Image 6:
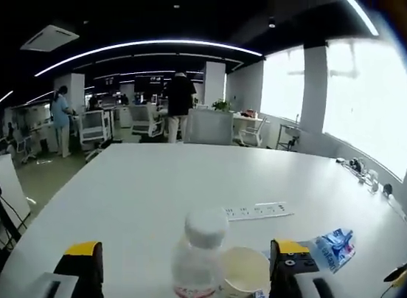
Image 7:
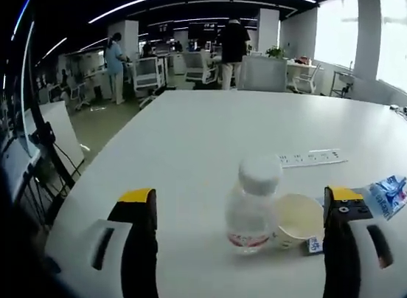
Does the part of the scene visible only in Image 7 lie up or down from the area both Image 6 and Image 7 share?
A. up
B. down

B

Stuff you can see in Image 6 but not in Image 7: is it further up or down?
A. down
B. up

B

